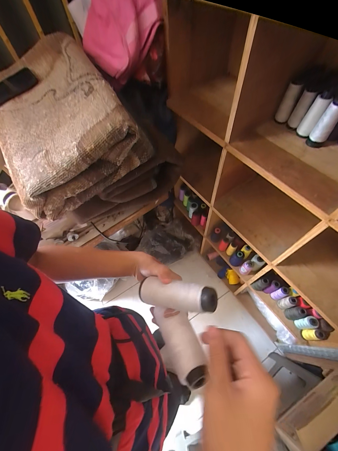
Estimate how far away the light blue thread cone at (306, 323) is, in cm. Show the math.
Opposite edges: (293, 323), (319, 322)
Physical span ≈ 11.1 cm
Apparent span = √((319 − 293)² + (323 − 322)²) = 26 px
Focal length ≈ 180 px
Depth = focal length × physical span / apparent span = 180 × 11.1 / 26 = 76.8 cm
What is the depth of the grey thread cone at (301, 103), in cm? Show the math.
Opposite edges: (317, 81), (288, 127)
Physical span ≈ 15.7 cm
Apparent span = √((317 − 288)² + (127 − 81)²) = 54 px
Depth = focal length × physical span / apparent span = 180 × 15.7 / 54 = 52.3 cm
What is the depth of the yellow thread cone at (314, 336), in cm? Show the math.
Opposite edges: (301, 335), (328, 335)
Physical span ≈ 11.5 cm
Apparent span = 328 − 301 = 27 px
Depth = focal length × physical span / apparent span = 180 × 11.5 / 27 = 76.7 cm
